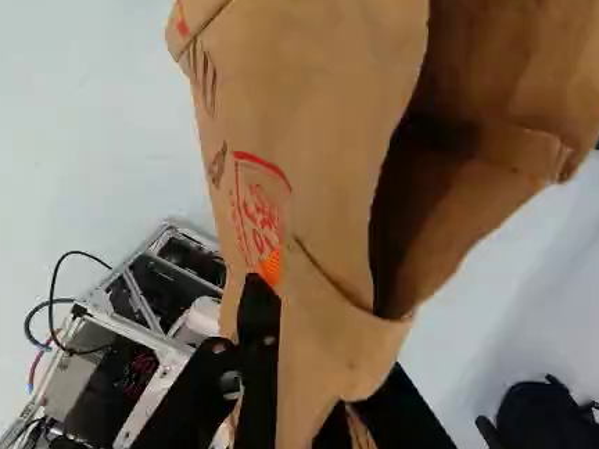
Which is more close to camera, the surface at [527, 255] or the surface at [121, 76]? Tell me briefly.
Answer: the surface at [121, 76]
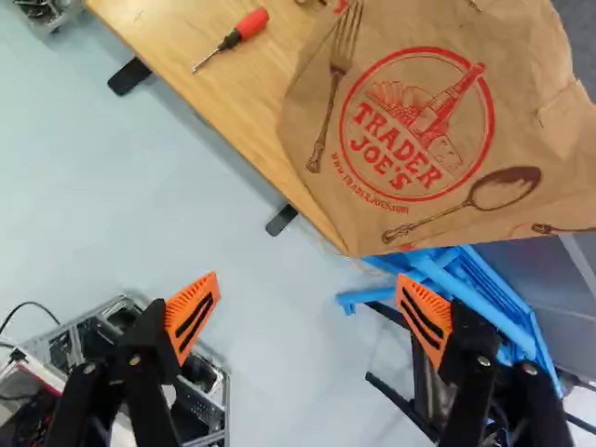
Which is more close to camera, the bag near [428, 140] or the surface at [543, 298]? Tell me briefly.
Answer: the bag near [428, 140]
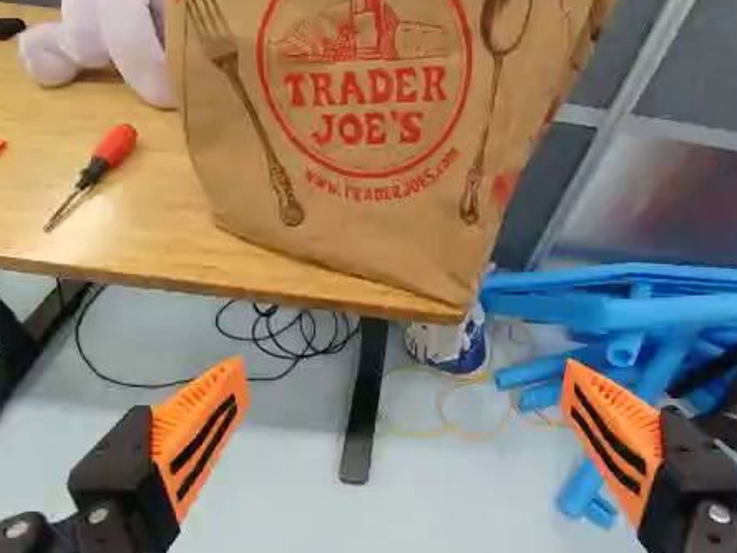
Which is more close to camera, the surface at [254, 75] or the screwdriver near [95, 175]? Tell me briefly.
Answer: the surface at [254, 75]
